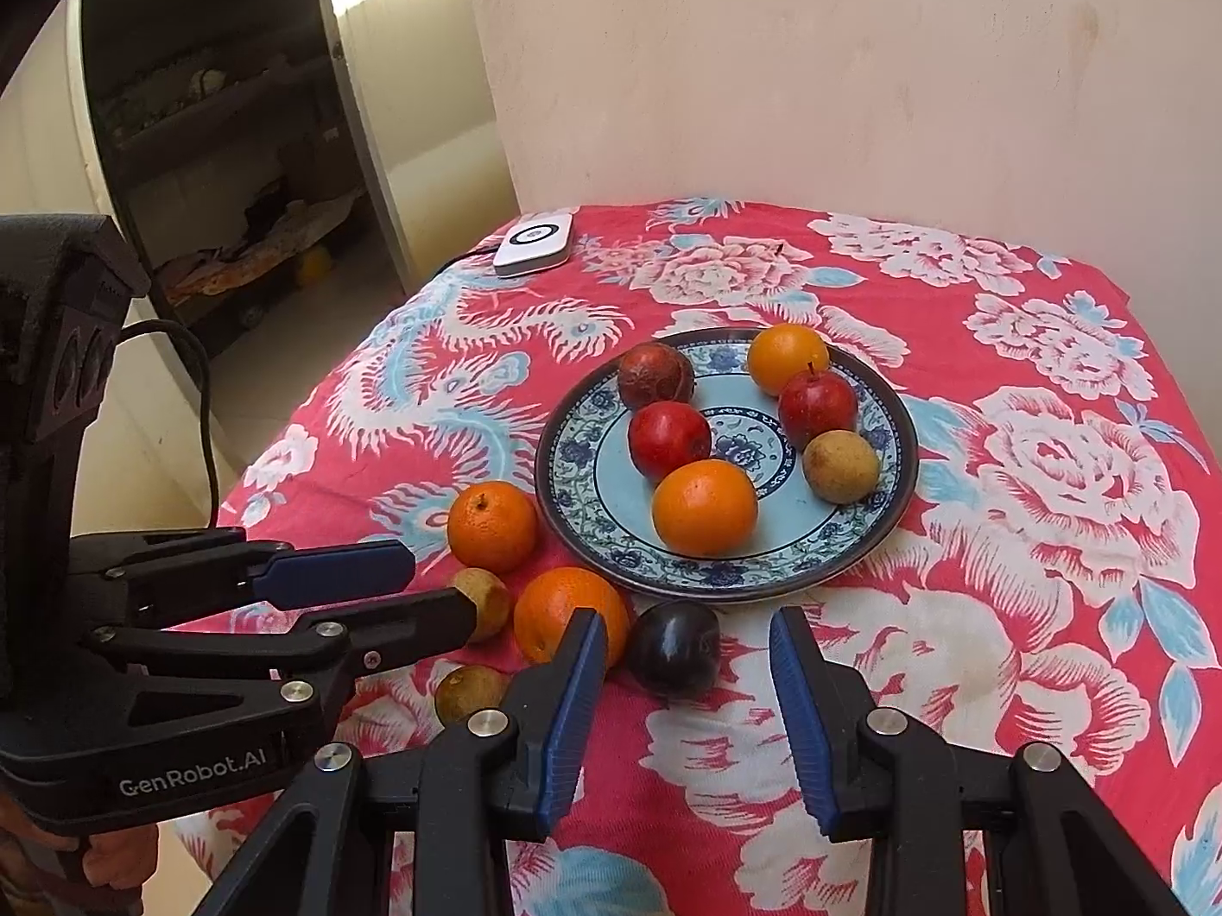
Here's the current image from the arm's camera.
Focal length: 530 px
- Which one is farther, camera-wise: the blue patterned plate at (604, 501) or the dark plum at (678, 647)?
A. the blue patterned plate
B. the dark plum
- A
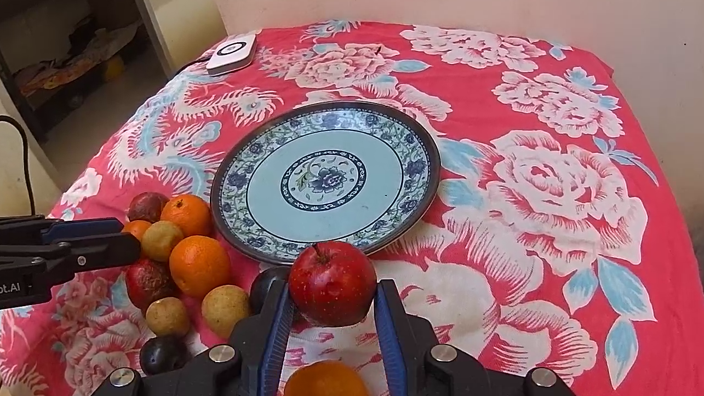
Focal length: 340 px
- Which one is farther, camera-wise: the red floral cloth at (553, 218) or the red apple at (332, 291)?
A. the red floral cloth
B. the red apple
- A
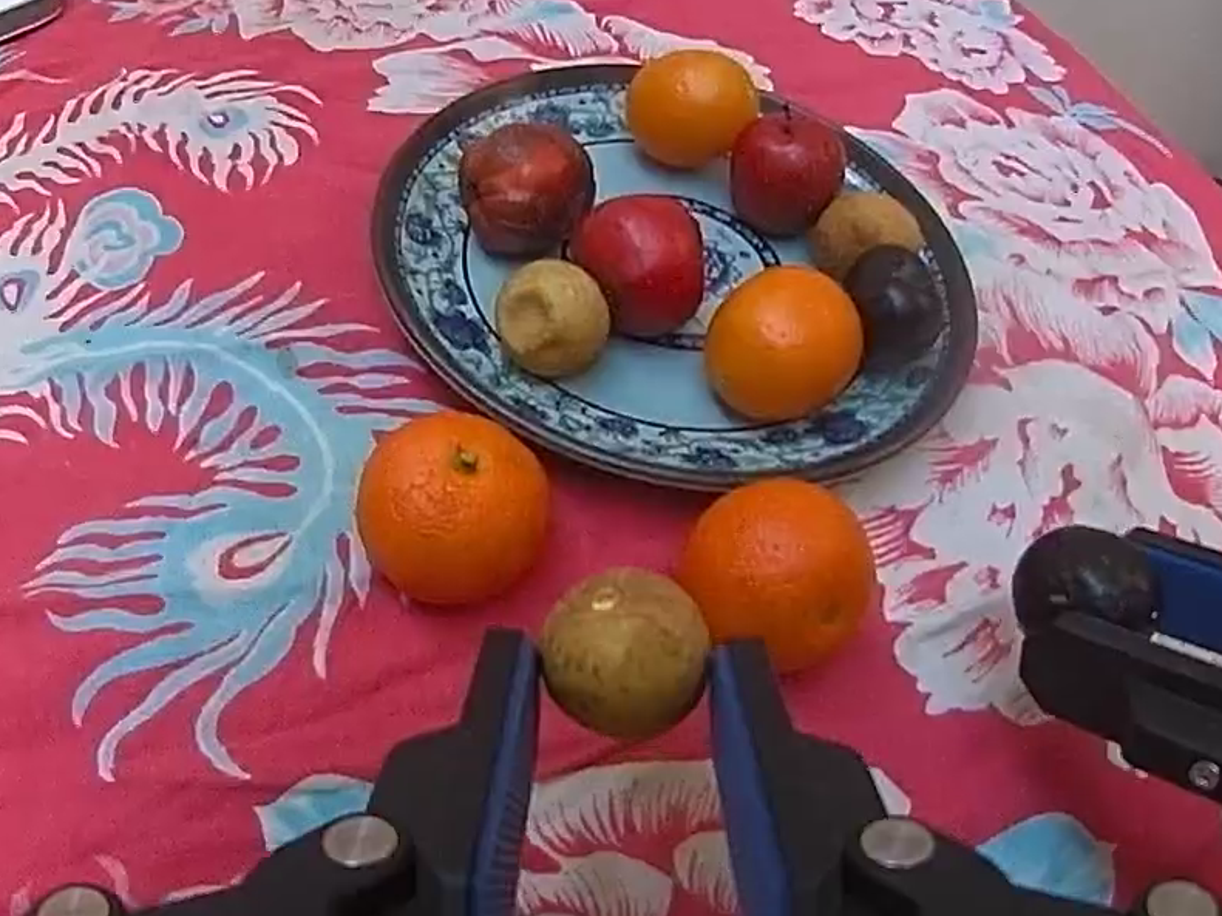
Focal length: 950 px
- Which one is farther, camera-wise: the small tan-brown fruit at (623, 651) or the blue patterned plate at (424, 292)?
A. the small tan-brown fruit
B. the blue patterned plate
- B
